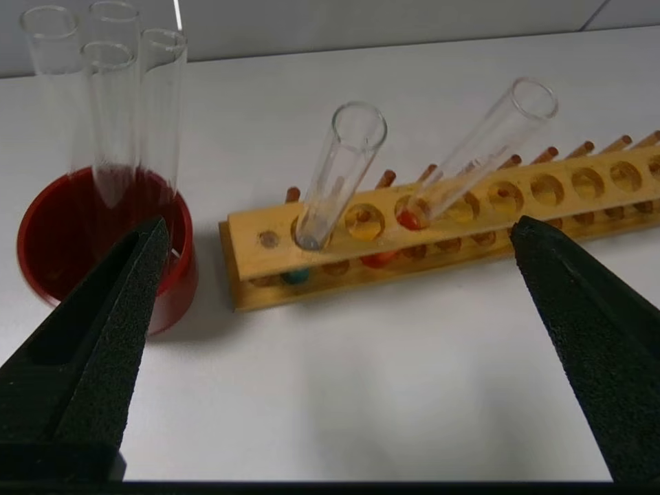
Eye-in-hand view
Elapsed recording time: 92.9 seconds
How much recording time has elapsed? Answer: 92.9 seconds
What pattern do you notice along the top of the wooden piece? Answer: a row of round holes
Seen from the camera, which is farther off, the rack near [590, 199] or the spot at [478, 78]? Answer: the spot at [478, 78]
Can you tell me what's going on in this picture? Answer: Between two dark gripper fingers, a white surface holds a red cup with clear glass tubes in it and a wooden rack with two more tubes leaning in its holes.
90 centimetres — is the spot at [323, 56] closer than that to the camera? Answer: yes
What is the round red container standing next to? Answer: a wooden test tube rack
